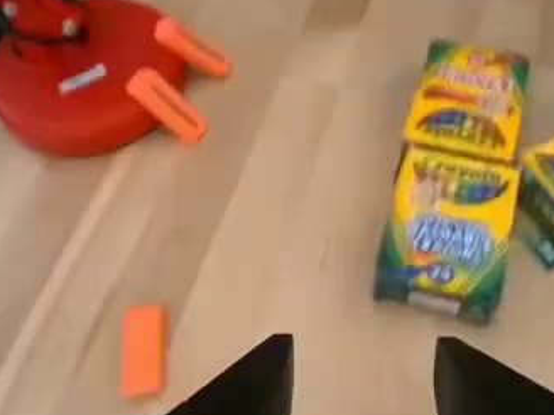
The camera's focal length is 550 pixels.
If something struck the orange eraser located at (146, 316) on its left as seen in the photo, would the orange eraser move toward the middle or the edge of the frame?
the middle
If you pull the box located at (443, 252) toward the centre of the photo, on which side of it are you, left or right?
left
